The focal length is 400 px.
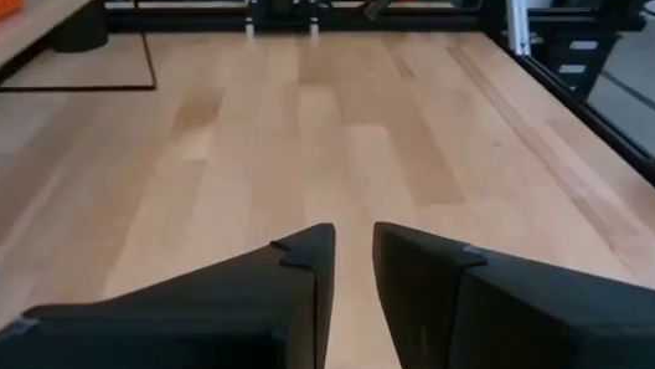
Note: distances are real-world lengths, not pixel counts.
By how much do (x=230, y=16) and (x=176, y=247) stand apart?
510 millimetres

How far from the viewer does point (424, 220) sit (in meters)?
0.351

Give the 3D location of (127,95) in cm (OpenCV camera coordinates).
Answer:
(-26.4, -11.8, 51.5)

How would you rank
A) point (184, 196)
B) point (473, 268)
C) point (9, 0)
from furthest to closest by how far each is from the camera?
point (184, 196)
point (9, 0)
point (473, 268)

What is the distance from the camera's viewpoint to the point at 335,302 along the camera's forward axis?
0.284 meters

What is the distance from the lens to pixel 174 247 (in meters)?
0.315

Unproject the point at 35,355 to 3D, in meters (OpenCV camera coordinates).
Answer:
(-0.026, 0.016, 0.036)

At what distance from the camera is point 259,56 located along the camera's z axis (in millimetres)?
632

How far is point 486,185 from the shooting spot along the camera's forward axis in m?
0.392

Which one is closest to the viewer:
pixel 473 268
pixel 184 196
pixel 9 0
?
pixel 473 268

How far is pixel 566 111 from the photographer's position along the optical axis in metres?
0.513

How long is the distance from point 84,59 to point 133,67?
3.54 inches

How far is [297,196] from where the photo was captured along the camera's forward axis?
1.227 ft

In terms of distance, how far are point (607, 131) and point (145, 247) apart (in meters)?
0.496

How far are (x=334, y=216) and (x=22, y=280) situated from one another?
9.45 inches

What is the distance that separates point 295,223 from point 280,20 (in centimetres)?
45.2

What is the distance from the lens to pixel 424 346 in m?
0.070

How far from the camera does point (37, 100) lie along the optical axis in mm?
494

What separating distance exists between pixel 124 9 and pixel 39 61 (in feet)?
0.566

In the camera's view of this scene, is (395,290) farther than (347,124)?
No

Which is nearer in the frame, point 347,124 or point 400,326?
point 400,326

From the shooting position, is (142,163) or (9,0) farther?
(142,163)

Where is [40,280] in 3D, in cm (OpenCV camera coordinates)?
(-20.7, 6.9, 28.2)
